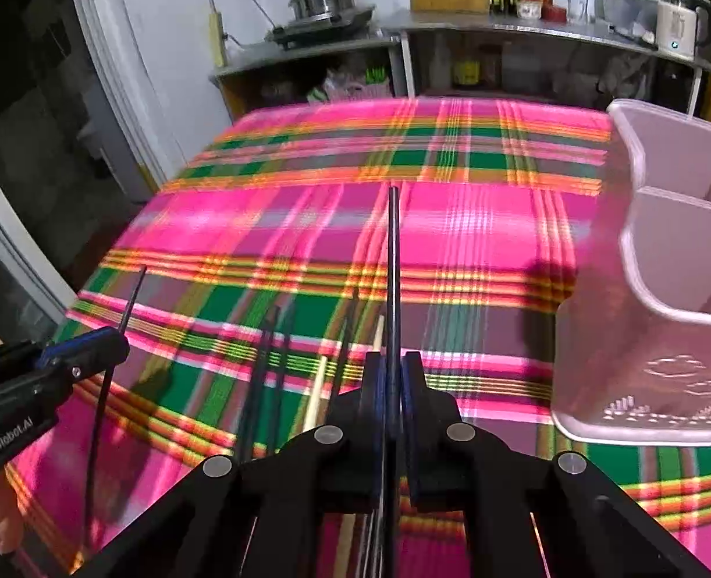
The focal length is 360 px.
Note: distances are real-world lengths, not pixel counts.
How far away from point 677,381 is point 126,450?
323 mm

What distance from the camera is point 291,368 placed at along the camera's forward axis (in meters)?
0.223

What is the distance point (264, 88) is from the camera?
1.288 metres

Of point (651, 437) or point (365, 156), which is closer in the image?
point (651, 437)

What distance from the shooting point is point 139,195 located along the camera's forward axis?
1.759 metres

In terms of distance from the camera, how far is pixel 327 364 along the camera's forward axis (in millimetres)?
219

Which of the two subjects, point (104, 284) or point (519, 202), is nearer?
point (519, 202)

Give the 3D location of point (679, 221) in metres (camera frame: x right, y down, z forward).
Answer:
(0.122, -0.025, 0.092)

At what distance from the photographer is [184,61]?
39.09 inches

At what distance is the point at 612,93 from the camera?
3.219ft

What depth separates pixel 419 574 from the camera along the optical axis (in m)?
0.129

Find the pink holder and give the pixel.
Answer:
(699, 291)

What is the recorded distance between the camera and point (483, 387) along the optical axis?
186 millimetres

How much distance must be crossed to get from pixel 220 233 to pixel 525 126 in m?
0.372

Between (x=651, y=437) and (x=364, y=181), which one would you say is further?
(x=364, y=181)

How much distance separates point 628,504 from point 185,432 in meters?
0.237

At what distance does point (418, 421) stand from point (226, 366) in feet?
0.599

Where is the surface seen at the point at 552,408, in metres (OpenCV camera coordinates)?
(0.106, 0.067, 0.168)
